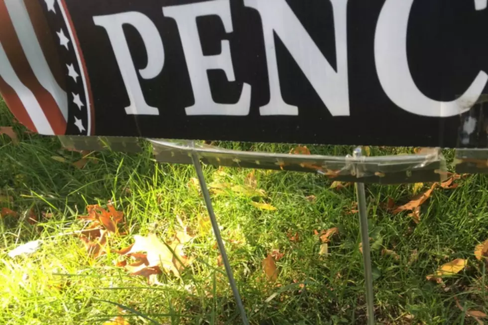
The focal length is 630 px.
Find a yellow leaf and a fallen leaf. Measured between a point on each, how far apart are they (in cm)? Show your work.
Yellow leaf: at (449, 268), depth ~ 81.5 cm
Fallen leaf: at (159, 253), depth ~ 91.4 cm
Offset across the image ~ 39.2 cm
Depth offset = 91.4 - 81.5 = 9.9 cm
Total distance = sqrt(offset across the image**2 + depth offset**2) = sqrt(39.2**2 + 9.9**2) = 40.4 cm
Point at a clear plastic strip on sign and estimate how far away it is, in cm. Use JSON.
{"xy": [286, 163], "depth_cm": 62.7}
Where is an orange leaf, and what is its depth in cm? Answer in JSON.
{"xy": [416, 201], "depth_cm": 87.8}
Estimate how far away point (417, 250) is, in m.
0.852
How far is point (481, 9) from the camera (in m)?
0.497
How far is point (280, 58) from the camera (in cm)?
56.0
